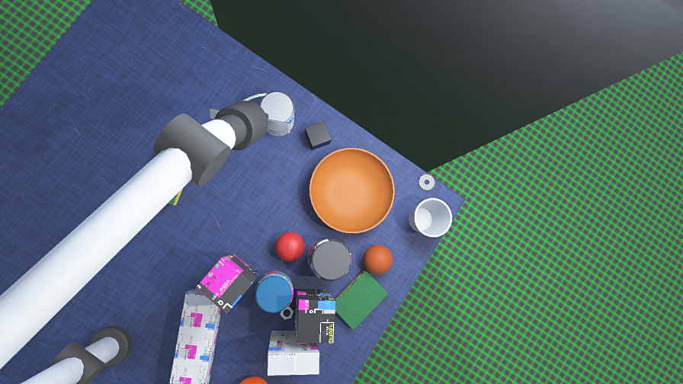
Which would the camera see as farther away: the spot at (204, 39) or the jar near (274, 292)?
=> the spot at (204, 39)
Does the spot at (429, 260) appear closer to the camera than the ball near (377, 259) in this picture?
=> no
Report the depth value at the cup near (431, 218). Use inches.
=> 41.7 in
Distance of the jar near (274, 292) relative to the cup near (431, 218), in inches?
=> 16.2 in
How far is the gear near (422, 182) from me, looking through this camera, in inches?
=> 41.9 in
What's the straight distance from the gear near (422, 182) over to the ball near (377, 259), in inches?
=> 8.9 in
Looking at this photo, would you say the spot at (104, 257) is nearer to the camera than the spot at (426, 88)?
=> yes
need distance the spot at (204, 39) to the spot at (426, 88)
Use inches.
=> 22.4 in
